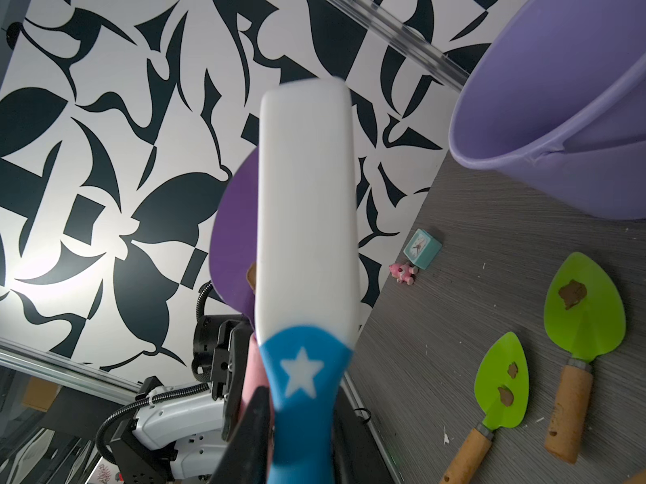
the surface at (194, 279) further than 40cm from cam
yes
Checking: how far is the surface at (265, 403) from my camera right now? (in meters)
Depth: 0.074m.
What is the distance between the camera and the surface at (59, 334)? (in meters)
Depth: 0.606m.
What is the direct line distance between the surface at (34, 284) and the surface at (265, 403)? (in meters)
It's about 0.827m.
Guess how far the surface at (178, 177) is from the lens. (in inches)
It's roughly 24.0in from the lens.
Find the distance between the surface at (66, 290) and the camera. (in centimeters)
It's 59.4cm away.
